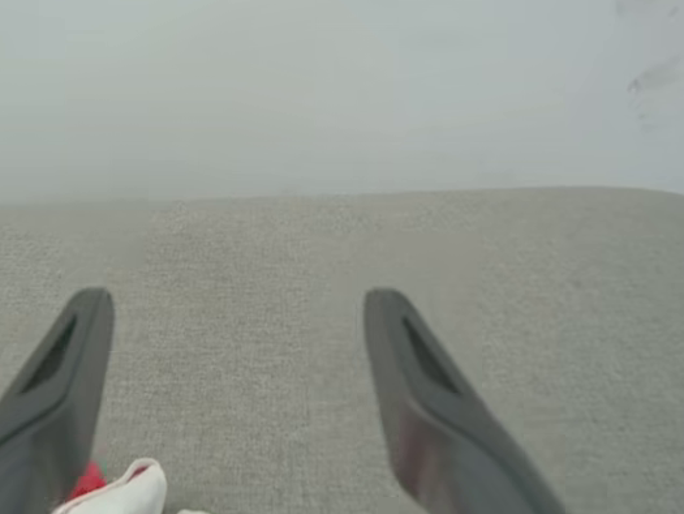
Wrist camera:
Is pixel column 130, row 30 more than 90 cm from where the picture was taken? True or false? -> False
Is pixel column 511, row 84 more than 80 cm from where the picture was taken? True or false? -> False
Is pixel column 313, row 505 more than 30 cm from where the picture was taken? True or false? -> False
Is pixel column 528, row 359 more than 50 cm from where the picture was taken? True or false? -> False
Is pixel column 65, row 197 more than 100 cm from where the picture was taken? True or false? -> False
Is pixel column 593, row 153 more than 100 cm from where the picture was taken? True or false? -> False
